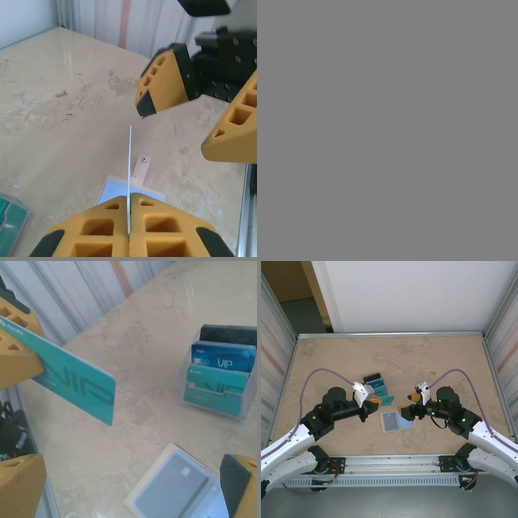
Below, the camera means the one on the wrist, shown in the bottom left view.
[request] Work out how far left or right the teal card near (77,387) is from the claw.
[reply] It's 3.5 centimetres left.
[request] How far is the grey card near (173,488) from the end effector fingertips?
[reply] approx 20.6 centimetres
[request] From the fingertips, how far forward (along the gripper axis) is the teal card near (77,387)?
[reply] Looks like 4.7 centimetres.
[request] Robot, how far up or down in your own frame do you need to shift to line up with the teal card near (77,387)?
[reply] Moving 1.5 centimetres up aligns it.
